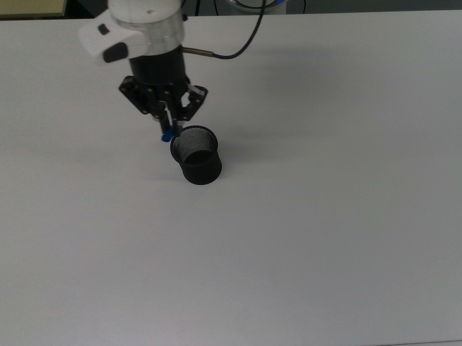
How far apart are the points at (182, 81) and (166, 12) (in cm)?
11.9
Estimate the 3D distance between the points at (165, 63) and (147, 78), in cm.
3.6
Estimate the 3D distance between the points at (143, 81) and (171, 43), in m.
0.078
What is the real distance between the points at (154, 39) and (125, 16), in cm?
4.2
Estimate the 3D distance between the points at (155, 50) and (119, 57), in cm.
4.5
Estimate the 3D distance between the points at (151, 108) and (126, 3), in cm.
19.9
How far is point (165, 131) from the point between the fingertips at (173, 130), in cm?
1.5
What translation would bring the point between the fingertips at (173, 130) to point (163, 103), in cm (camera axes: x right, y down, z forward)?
-0.5, -4.1, -3.6
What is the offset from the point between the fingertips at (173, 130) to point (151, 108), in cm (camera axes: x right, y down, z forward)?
-1.9, -3.0, -5.0
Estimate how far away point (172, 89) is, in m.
0.634
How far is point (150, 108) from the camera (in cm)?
67.9
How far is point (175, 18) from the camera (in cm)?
53.8
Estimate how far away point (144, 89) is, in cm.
64.2
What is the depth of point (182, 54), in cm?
60.3
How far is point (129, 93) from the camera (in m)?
0.653
